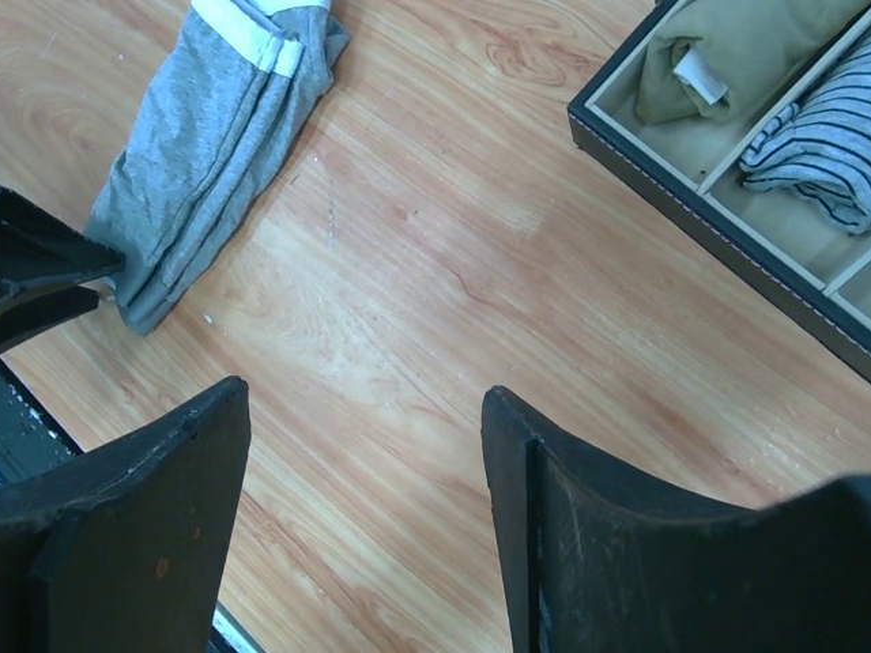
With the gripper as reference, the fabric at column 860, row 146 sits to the right.
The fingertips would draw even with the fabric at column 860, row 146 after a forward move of 9.1 centimeters.
